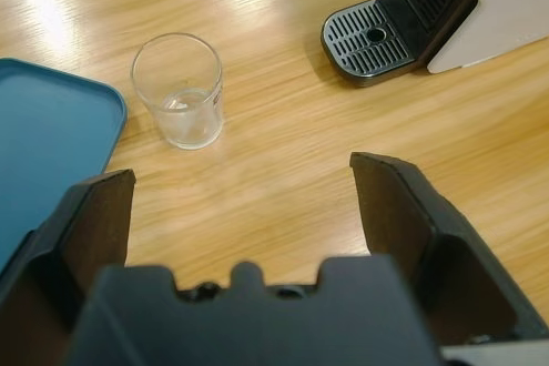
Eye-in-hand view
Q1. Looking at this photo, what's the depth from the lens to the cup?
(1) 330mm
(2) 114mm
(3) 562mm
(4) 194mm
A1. (1)

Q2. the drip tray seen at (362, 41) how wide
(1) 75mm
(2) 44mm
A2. (1)

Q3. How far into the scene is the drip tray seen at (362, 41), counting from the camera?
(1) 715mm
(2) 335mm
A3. (2)

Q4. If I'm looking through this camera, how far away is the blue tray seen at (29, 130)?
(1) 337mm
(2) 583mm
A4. (1)

